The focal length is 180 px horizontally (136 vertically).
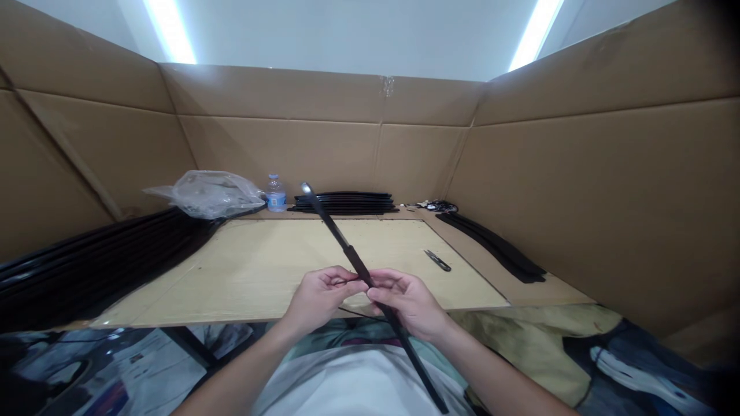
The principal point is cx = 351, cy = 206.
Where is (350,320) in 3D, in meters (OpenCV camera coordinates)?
(-0.002, 0.421, 0.510)

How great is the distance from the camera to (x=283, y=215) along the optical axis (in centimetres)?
72.7

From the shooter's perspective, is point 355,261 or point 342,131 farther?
point 342,131

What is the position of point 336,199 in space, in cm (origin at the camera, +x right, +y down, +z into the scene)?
(-6.1, -4.2, 76.3)

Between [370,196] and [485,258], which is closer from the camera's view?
[485,258]

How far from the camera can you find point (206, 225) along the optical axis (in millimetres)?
602

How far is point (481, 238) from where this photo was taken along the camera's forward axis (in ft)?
1.931

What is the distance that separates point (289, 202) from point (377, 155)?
0.477 m

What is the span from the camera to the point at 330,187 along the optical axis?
0.824m

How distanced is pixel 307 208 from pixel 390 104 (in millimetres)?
596

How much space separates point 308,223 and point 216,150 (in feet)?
1.736

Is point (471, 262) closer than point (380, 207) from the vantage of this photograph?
Yes

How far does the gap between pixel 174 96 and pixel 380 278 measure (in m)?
0.950

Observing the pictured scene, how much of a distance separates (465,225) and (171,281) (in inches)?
33.70

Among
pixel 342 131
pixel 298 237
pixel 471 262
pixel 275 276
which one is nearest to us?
pixel 275 276

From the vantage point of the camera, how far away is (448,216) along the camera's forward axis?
75.5 centimetres

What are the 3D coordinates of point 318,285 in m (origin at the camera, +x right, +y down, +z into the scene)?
(-0.044, 0.139, 0.246)

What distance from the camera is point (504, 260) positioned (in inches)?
18.89

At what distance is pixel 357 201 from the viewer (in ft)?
2.544

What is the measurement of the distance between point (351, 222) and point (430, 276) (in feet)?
1.127

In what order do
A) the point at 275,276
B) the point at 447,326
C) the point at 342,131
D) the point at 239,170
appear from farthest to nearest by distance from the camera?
1. the point at 239,170
2. the point at 342,131
3. the point at 275,276
4. the point at 447,326

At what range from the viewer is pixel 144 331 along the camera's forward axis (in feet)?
2.717

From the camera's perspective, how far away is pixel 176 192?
0.494 metres
